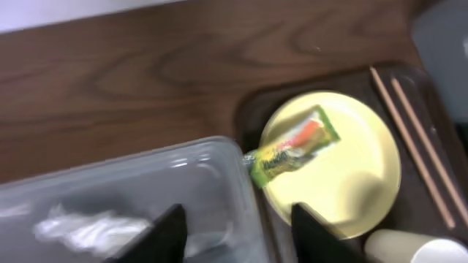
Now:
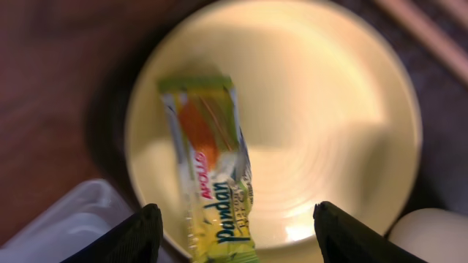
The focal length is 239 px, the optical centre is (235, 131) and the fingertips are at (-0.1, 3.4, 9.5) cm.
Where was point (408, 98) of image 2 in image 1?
[398, 169]
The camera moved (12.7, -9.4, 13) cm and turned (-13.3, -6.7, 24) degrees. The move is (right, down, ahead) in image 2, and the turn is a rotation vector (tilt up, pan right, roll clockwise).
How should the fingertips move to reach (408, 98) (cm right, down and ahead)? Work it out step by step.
In image 1: (398, 169)
Lens distortion: small
Corrected for the turn = (398, 169) rotated by (13.3, 6.7, -24) degrees = (436, 31)
Disparity in y = 31 - 98 = -67 px
Pixels from centre = 31 - 131 = -100 px
Depth = (focal length × move down - pixels from centre × move ahead) / disparity = (239 × (-9.4) - (-100) × 13) / (-67) = (-2246.6 - (-1300)) / (-67) = -946.6 / (-67) = 14.1 cm
Right of the camera = (x - centre x) × depth / focal length = (408 - 235) × 14.1 / 239 = 10.2 cm
Down from the camera = (y - centre y) × depth / focal length = (98 - 131) × 14.1 / 239 = -1.9 cm
Offset = (right, down, depth) - fingertips = (10.2, -1.9, 14.1) - (-0.1, 3.4, 9.5) = (10.3, -5.3, 4.6) cm
Between the fingers? no
